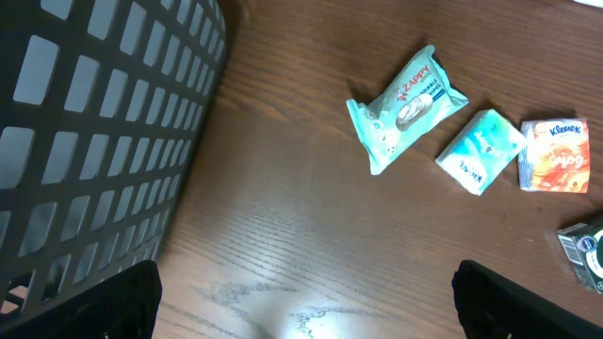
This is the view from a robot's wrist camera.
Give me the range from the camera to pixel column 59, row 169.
14.6 centimetres
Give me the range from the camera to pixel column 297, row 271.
35.0 centimetres
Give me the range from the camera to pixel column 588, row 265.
30.2 centimetres
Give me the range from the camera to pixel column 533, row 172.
30.0 centimetres
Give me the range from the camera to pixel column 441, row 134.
33.2 centimetres
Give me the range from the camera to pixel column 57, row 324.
6.3 centimetres
